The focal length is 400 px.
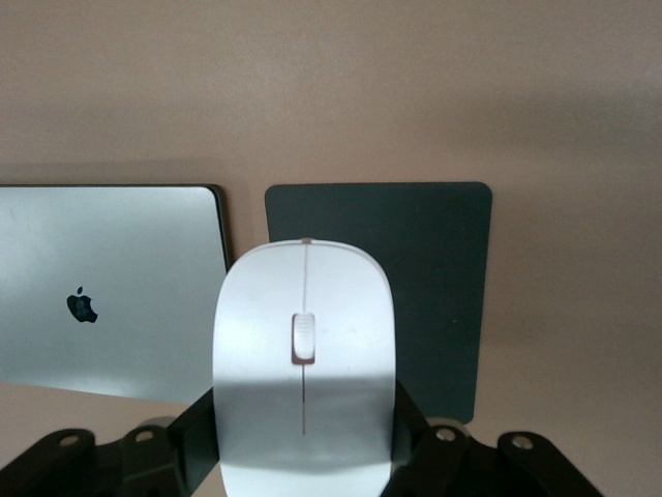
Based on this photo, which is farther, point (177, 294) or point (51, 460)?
point (177, 294)

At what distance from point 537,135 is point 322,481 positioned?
0.236m

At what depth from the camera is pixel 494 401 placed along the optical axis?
0.327 metres

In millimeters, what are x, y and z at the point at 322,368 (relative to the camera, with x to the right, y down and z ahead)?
(-4, 34, 118)

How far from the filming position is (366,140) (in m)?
0.274

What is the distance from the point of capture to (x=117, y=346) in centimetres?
37.3

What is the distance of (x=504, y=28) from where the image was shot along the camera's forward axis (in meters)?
0.236

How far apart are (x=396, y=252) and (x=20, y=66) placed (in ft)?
1.042

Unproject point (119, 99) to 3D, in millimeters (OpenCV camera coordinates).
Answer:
(-161, -114, 297)

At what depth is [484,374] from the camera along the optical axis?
1.052ft

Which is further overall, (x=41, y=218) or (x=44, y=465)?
(x=41, y=218)

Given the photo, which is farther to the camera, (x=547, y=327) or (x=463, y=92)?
(x=547, y=327)

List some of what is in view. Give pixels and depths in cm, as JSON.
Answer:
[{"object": "white mouse", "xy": [304, 331], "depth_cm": 11.7}]

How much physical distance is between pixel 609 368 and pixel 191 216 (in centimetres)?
33.7

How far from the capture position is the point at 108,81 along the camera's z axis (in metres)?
0.293

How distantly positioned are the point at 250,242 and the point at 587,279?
248 millimetres

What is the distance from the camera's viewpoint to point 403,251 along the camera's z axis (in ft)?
0.971

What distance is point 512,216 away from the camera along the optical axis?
0.898 feet
